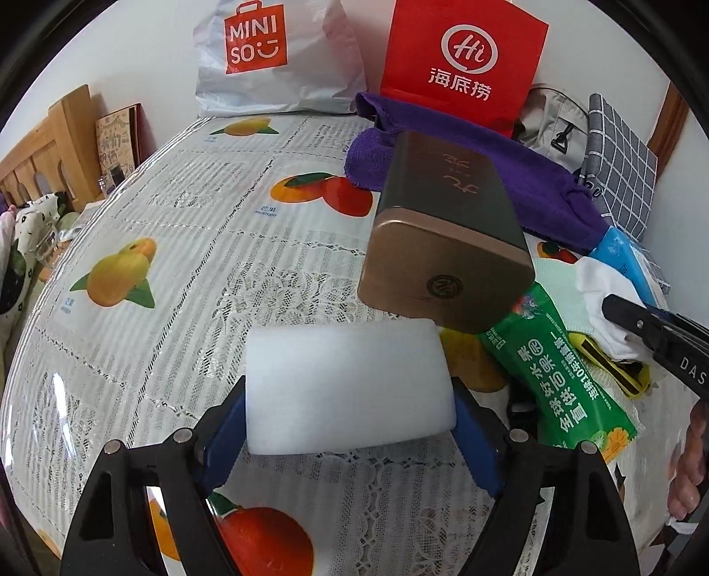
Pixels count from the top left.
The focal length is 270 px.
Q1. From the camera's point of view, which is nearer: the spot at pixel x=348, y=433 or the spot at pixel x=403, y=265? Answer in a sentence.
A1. Of the two, the spot at pixel x=348, y=433 and the spot at pixel x=403, y=265, the one nearest the camera is the spot at pixel x=348, y=433.

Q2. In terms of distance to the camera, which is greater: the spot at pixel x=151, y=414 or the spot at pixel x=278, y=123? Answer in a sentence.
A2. Between the spot at pixel x=278, y=123 and the spot at pixel x=151, y=414, the one that lies farther from the camera is the spot at pixel x=278, y=123.

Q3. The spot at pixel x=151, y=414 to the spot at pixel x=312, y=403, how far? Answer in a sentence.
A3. The distance from the spot at pixel x=151, y=414 to the spot at pixel x=312, y=403 is 8.8 cm.

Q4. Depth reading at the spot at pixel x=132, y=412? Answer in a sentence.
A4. The distance between the lens and the spot at pixel x=132, y=412 is 9.9 cm.

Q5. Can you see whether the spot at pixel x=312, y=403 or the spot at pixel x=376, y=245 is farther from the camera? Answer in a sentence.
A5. Looking at the spot at pixel x=312, y=403 and the spot at pixel x=376, y=245, the one further back is the spot at pixel x=376, y=245.

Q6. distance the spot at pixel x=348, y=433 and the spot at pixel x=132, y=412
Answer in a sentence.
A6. The distance from the spot at pixel x=348, y=433 to the spot at pixel x=132, y=412 is 11.2 cm.

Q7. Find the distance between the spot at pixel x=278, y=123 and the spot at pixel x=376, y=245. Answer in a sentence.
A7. Measured in 3D, the distance from the spot at pixel x=278, y=123 to the spot at pixel x=376, y=245 is 28.6 cm.

